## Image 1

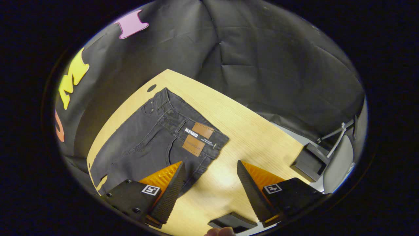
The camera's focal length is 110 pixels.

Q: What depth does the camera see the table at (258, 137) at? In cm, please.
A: 16.2
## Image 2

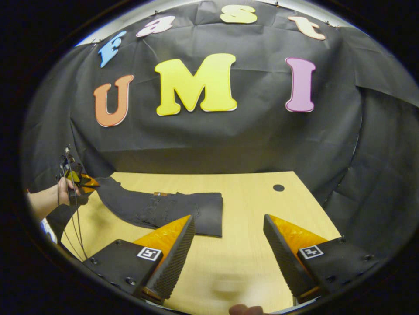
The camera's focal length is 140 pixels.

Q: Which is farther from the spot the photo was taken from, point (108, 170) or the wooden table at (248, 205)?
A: point (108, 170)
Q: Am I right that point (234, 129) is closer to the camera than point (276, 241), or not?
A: No.
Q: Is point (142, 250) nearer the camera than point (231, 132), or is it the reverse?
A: point (142, 250)
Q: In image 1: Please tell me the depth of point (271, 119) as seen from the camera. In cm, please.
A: 110.2
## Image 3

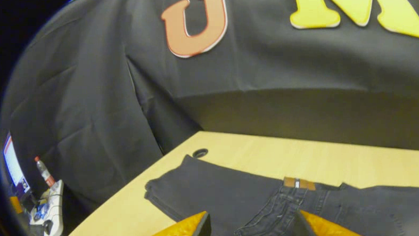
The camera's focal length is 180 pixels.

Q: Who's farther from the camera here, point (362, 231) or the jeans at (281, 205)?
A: jeans at (281, 205)
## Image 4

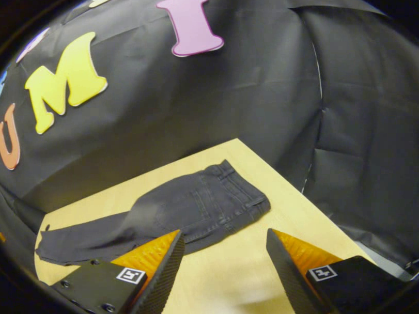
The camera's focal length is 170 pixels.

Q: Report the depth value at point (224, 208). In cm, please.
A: 27.7
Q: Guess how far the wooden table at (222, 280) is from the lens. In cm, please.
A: 18.7
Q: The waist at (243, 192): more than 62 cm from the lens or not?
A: No.
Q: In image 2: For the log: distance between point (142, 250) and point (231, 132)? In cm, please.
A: 58.6
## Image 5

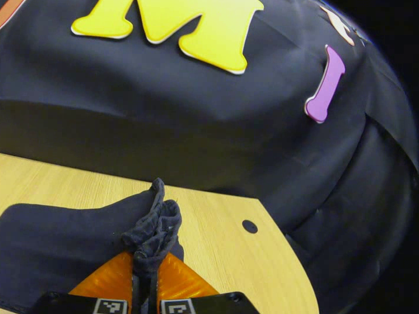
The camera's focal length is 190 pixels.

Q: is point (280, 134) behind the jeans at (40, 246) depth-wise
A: Yes.
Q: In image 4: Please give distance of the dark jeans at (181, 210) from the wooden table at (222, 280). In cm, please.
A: 16.3
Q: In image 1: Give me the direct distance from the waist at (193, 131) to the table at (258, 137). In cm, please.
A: 11.4
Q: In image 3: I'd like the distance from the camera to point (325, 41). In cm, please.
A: 29.2
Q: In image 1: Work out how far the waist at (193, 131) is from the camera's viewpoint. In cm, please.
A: 18.7
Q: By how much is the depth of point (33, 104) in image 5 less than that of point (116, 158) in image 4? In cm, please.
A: 26.4
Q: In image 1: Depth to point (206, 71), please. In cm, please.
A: 68.3
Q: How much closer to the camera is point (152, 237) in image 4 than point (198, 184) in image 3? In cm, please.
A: 11.8
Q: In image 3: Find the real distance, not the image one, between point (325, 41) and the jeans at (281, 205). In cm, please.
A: 40.4
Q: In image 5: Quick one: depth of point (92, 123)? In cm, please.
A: 31.1
